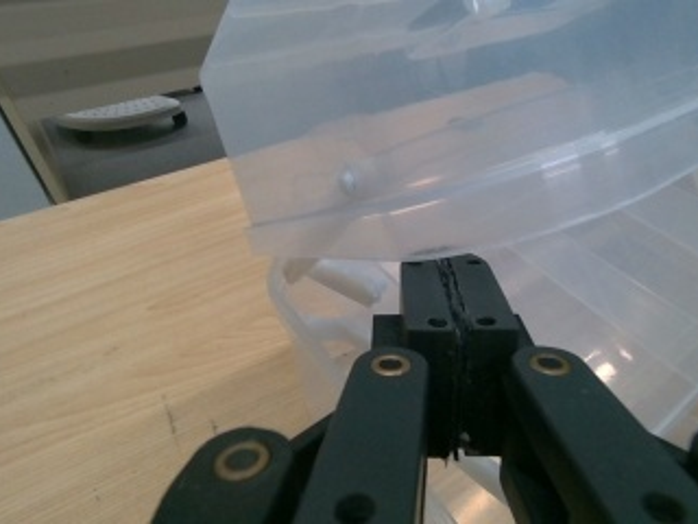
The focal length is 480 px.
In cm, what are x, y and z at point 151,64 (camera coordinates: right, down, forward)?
(-51.9, -52.4, 130.0)

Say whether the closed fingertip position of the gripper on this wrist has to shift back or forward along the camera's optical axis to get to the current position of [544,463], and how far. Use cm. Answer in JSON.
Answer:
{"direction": "back", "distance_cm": 5.3}

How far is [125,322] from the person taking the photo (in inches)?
13.75

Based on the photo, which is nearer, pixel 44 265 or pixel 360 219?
pixel 360 219

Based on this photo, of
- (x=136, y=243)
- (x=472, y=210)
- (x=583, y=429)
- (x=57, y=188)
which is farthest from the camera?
(x=57, y=188)

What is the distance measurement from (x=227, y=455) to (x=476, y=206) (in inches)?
3.13

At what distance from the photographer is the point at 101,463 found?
0.27 meters

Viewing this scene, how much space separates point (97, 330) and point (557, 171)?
32.8 centimetres

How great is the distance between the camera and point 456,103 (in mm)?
115

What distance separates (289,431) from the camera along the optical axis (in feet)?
0.91

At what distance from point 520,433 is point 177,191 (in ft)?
1.49

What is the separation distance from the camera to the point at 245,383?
305 mm

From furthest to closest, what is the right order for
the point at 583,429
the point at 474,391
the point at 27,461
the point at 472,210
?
the point at 27,461
the point at 472,210
the point at 474,391
the point at 583,429

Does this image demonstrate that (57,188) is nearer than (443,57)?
No

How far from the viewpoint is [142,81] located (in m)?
1.31

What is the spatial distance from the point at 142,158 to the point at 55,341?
1.52 metres

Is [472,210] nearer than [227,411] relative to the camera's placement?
Yes

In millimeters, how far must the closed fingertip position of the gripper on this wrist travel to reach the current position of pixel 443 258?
9

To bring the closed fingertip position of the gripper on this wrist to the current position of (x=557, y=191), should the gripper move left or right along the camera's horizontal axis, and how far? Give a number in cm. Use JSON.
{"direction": "right", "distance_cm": 3.3}

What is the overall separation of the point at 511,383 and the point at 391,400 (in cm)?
2.0

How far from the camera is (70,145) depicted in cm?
178.9

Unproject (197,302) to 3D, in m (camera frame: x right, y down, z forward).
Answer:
(-0.111, 0.030, 0.361)

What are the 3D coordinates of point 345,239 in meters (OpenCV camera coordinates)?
(-0.001, -0.007, 0.136)

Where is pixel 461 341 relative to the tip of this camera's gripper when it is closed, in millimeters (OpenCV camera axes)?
(0, 6, -32)

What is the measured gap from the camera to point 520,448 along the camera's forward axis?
71mm

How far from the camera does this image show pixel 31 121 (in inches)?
49.02

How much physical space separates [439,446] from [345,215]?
0.07 metres
